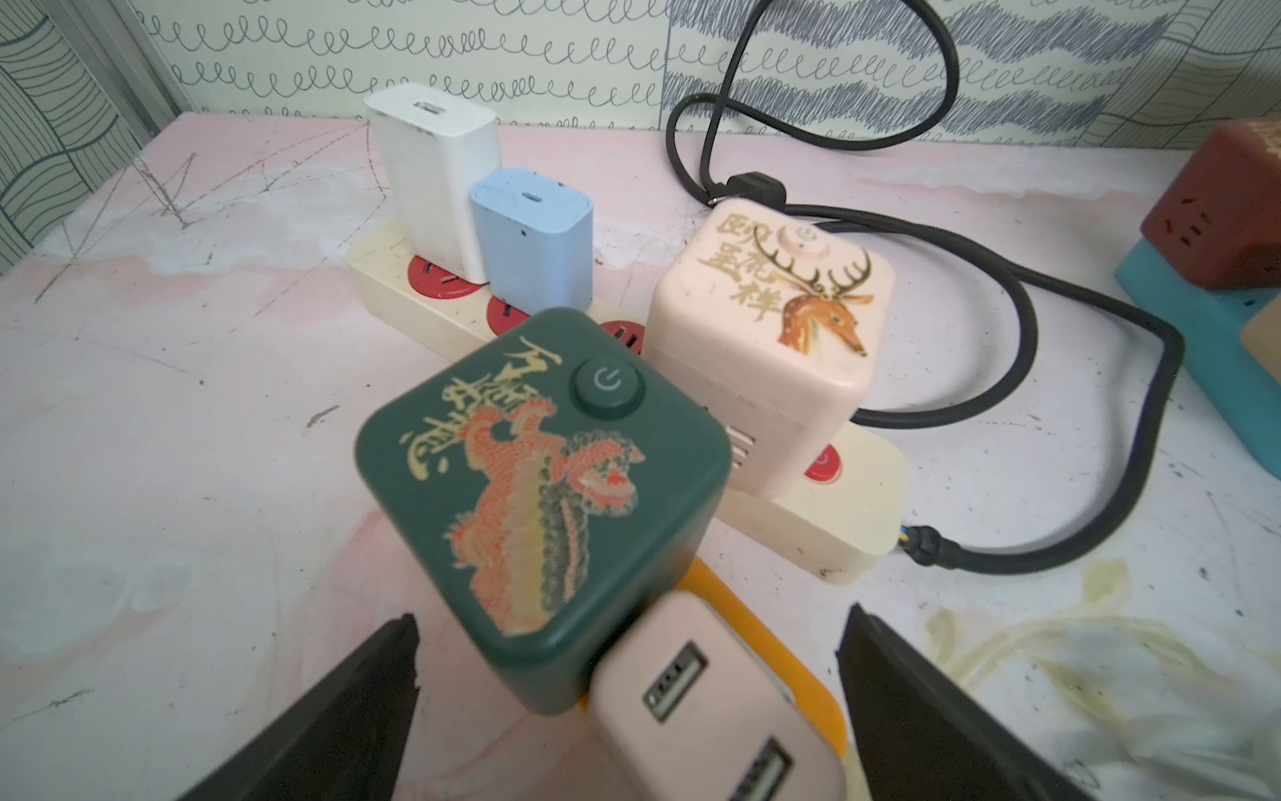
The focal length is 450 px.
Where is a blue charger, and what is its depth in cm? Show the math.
Position in the image: (534, 243)
Edge pixels: (479, 241), (592, 241)
Apparent span = 592 - 479 = 113 px
Actual span ≈ 4.3 cm
Distance from the camera = focal length * actual span / apparent span = 450 * 4.3 / 113 = 17.1 cm
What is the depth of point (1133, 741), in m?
0.140
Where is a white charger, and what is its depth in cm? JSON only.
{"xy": [433, 172], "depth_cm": 16.2}
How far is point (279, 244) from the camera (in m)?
0.249
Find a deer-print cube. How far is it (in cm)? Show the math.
Position in the image: (768, 326)
Edge pixels: (649, 308), (866, 395)
Apparent span = sqrt((866 - 649)^2 + (395 - 308)^2) = 234 px
Actual span ≈ 5.3 cm
Distance from the camera = focal length * actual span / apparent span = 450 * 5.3 / 234 = 10.2 cm
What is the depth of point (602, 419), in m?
0.087
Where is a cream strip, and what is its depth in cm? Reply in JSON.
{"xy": [853, 535], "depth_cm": 14.3}
